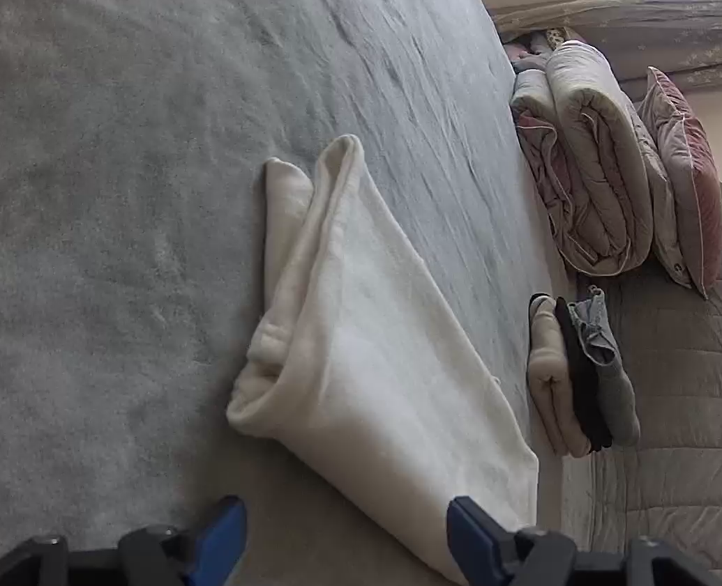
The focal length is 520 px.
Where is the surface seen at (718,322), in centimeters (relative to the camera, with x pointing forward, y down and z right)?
(115.5, 3.5, 94.9)

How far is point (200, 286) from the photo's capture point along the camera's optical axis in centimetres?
16.8

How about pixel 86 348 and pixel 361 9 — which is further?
pixel 361 9

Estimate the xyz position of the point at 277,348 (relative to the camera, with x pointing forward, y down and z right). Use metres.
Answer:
(0.171, 0.018, -0.027)

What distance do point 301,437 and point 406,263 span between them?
0.128 metres

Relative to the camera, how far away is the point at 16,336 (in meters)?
0.105

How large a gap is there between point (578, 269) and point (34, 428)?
4.243 feet

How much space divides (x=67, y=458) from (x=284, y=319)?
0.293 ft

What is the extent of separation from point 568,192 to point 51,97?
47.70 inches

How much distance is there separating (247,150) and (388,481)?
0.486ft

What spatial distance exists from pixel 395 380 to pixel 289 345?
6.8 centimetres

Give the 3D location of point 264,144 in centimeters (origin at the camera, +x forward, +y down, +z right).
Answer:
(22.3, -6.7, -4.2)

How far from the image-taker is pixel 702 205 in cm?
106.4

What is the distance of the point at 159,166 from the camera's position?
0.534ft

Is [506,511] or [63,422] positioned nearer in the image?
[63,422]

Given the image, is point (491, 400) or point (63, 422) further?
point (491, 400)

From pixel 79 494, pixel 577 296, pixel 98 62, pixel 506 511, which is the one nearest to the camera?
pixel 79 494

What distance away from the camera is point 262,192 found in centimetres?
21.4

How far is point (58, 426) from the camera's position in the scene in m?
0.109

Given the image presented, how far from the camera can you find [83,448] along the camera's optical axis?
11.4 centimetres

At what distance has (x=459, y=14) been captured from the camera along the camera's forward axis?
2.819 feet

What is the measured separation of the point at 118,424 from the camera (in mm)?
126

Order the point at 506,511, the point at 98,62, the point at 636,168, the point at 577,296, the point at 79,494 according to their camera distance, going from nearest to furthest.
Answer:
the point at 79,494, the point at 98,62, the point at 506,511, the point at 636,168, the point at 577,296
